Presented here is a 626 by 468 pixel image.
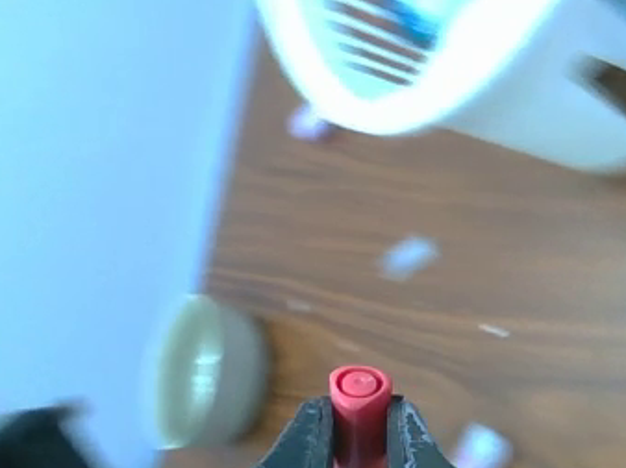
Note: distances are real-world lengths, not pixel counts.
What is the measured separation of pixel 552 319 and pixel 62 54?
0.590 meters

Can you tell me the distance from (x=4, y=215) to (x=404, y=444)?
72.6 centimetres

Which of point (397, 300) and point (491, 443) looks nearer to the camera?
point (491, 443)

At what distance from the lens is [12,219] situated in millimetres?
761

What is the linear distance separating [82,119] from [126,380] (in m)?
0.284

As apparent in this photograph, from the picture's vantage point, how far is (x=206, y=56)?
86.2 cm

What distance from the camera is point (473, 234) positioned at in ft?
1.565

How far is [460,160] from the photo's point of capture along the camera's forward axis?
0.507 m

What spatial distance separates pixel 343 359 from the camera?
0.563 m

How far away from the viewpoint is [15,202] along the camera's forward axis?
0.763 meters

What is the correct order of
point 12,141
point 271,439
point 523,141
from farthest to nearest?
point 12,141 > point 271,439 > point 523,141

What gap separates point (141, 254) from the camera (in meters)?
0.828

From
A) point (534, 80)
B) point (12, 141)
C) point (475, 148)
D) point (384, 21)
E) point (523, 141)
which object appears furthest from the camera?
point (12, 141)

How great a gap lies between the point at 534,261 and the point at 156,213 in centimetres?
51.2

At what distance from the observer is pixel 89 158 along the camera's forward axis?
0.799 metres

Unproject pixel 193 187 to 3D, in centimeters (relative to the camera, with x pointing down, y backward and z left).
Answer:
(-5.1, -85.7, 13.5)

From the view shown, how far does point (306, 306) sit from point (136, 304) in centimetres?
27.6

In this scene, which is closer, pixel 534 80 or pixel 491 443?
pixel 534 80

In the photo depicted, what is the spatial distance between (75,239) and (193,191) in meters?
0.143

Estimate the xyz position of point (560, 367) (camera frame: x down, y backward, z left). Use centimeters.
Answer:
(7.4, -39.1, -13.7)

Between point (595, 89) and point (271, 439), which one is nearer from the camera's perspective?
point (595, 89)

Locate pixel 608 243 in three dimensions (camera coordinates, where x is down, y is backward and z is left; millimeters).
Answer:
(5, -386, -160)

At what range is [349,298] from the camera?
0.576 metres
